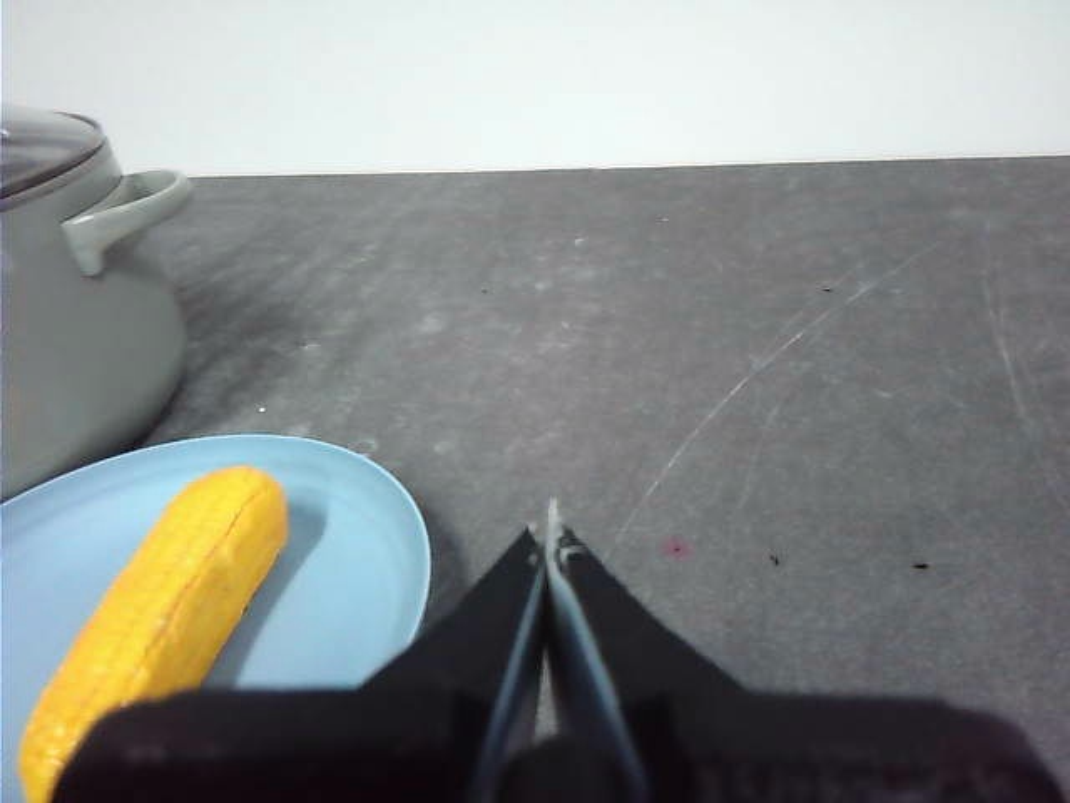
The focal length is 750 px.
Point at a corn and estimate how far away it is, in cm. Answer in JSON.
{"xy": [169, 619], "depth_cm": 23.6}
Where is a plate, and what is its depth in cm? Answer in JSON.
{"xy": [360, 554], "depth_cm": 30.1}
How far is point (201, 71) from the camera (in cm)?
74.4
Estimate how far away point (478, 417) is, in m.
0.390
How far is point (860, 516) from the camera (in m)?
0.310
